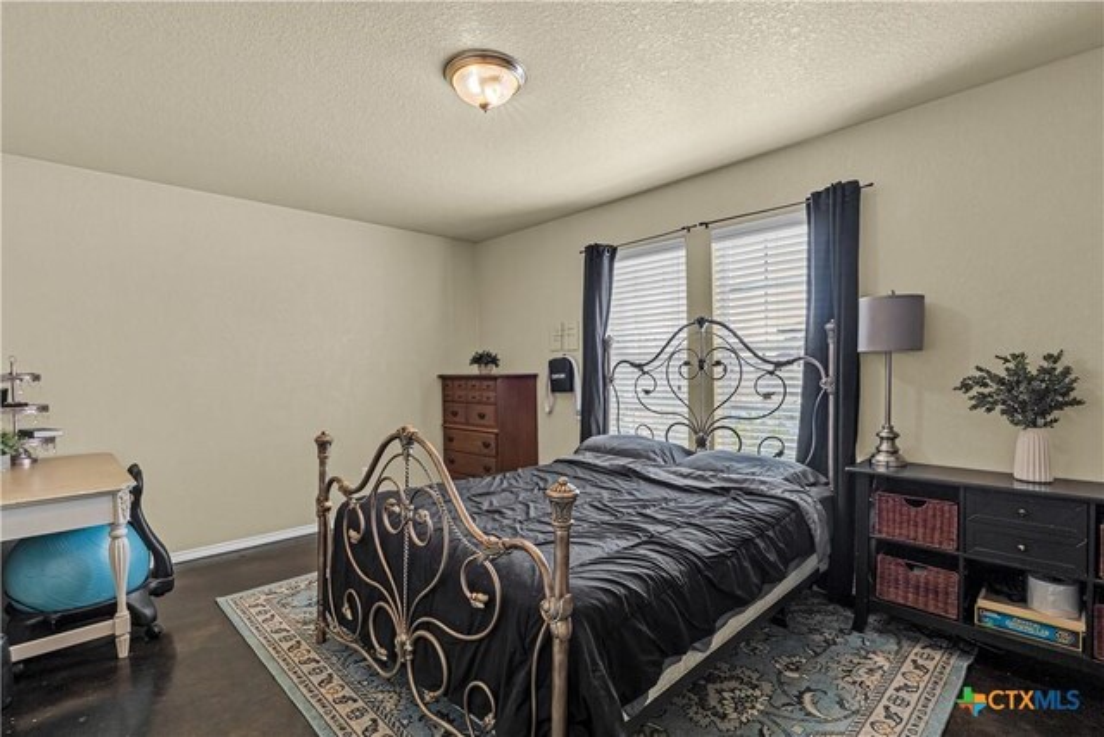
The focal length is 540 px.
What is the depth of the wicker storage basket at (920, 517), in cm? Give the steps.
Edges: (872, 515), (958, 527)
Physical span ≈ 40.4 cm
Apparent span = sqrt((958 - 872)^2 + (527 - 515)^2) = 87 px
Distance = focal length * physical span / apparent span = 540 * 40.4 / 87 = 250.8 cm
